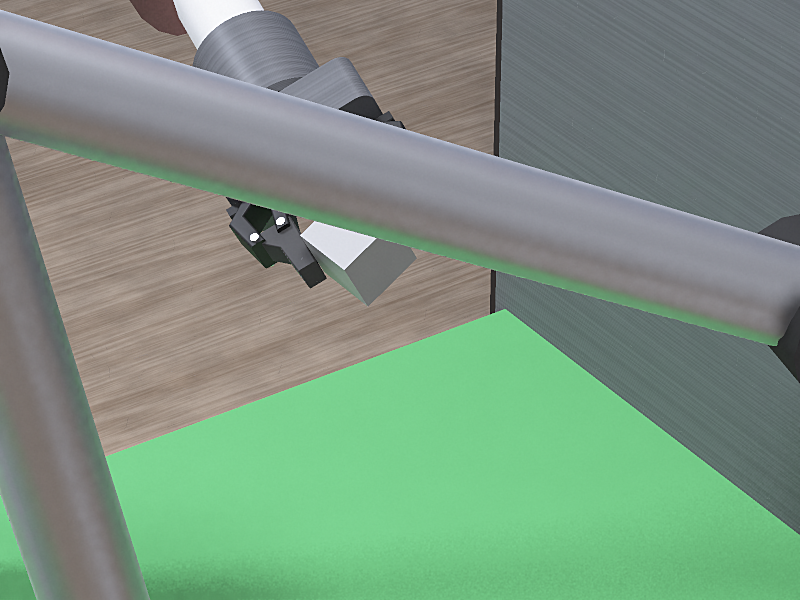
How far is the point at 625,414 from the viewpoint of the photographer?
185.6 centimetres

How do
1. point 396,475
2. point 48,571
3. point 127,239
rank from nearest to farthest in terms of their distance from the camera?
1. point 48,571
2. point 396,475
3. point 127,239

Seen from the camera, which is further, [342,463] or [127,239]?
[127,239]

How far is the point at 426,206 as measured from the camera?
1183mm

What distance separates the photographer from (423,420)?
1.850m

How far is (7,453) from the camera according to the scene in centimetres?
119.2

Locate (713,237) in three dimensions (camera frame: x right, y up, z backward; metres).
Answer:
(0.142, 0.028, -1.257)

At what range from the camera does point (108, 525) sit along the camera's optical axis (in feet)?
4.035

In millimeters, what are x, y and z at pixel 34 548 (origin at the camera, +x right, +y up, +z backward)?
(-161, -110, -1226)

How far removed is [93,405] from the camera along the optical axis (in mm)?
3279

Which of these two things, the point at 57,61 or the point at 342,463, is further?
the point at 342,463

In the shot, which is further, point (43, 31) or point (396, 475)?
point (396, 475)

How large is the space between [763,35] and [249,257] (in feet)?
6.503

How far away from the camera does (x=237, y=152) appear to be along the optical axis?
1.141 m

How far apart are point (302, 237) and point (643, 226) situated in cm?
18.5

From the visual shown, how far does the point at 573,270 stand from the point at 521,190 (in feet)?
0.152

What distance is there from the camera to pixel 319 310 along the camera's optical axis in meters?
3.454

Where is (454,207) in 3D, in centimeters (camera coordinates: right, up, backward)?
(2.3, 4.0, -118.9)

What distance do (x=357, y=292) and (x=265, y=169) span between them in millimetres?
197

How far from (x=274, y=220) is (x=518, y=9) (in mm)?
522

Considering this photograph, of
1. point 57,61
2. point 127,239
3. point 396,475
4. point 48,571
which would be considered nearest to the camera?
point 57,61

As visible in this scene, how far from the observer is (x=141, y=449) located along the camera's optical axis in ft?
5.975

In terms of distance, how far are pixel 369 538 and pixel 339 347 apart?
1.646m
